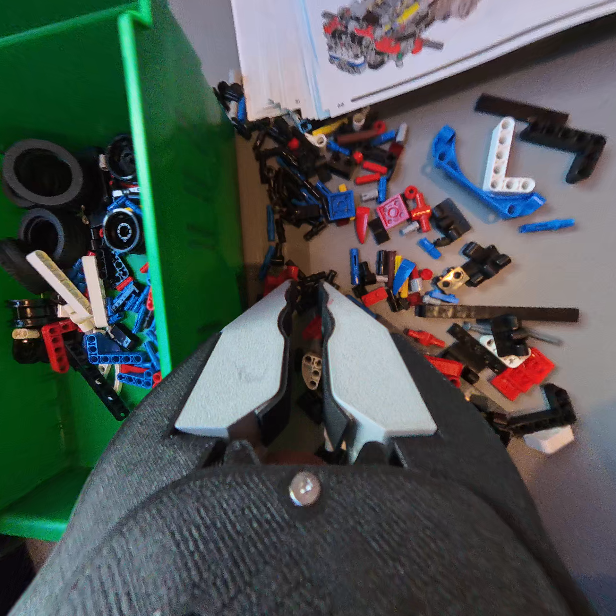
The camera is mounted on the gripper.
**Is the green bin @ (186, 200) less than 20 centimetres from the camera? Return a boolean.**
true

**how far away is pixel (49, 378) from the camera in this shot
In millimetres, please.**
223 millimetres

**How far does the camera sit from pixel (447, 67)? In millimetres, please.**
135 millimetres

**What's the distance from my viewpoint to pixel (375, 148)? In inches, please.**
6.3 inches

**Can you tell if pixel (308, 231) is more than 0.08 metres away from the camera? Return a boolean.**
true

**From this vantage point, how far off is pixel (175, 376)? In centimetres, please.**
7.7 centimetres

